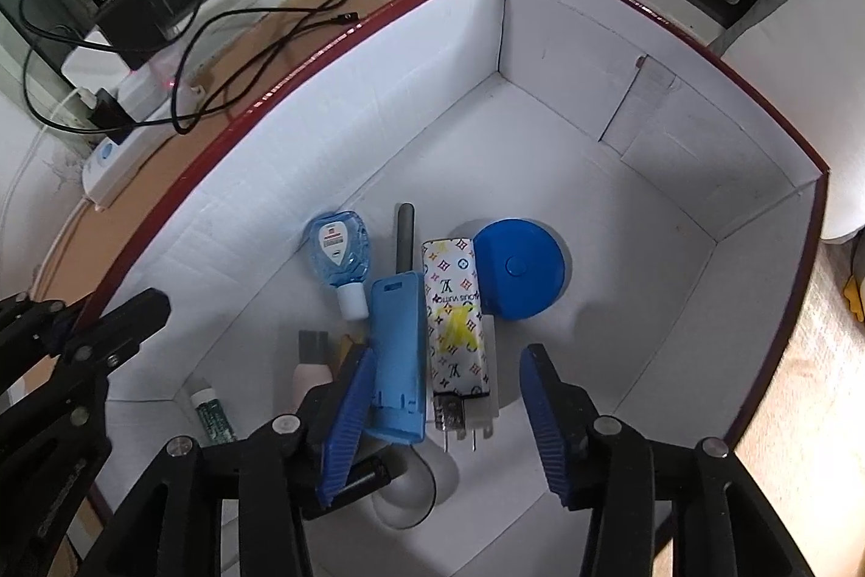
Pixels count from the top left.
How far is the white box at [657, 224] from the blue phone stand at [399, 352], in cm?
about 16.2 centimeters
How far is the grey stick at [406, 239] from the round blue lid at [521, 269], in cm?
about 6.1 centimeters
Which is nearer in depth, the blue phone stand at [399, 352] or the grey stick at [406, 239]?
the blue phone stand
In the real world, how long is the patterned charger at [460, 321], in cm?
about 6.7 centimeters
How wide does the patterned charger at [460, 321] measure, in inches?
about 0.9 inches
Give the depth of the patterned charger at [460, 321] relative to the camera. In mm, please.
about 153 millimeters
